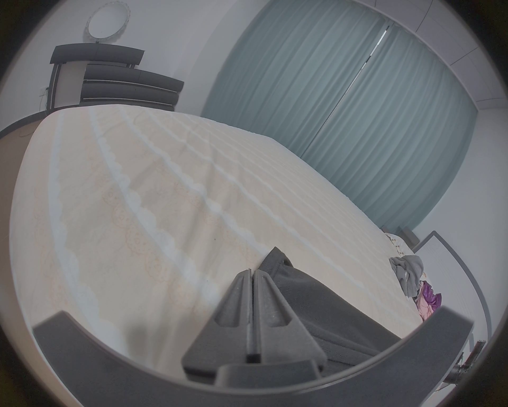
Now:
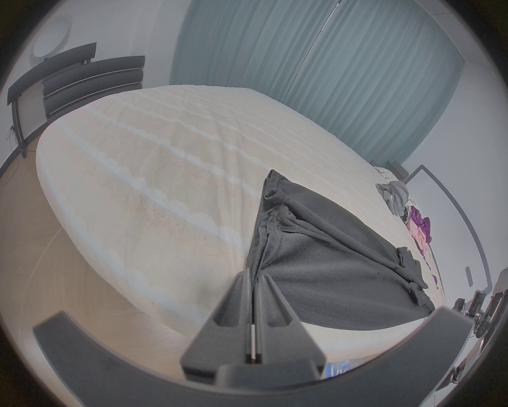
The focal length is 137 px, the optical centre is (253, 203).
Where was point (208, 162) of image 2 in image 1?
[165, 228]
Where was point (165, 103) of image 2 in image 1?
[168, 130]
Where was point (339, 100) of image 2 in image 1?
[357, 161]
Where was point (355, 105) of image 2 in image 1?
[372, 167]
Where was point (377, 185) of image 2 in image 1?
[390, 259]
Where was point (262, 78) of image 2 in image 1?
[286, 130]
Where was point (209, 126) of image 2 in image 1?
[201, 169]
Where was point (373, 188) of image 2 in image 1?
[386, 264]
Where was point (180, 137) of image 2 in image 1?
[150, 178]
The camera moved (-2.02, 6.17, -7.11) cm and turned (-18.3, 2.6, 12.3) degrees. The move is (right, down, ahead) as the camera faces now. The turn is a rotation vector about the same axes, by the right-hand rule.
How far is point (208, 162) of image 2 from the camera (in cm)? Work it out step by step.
Same point in image 1: (165, 228)
Lens distortion: too large to triangulate
Estimated depth ≈ 18.5 cm
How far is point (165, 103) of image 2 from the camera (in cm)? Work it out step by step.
Same point in image 1: (168, 130)
Lens distortion: too large to triangulate
Estimated depth ≈ 26.3 cm
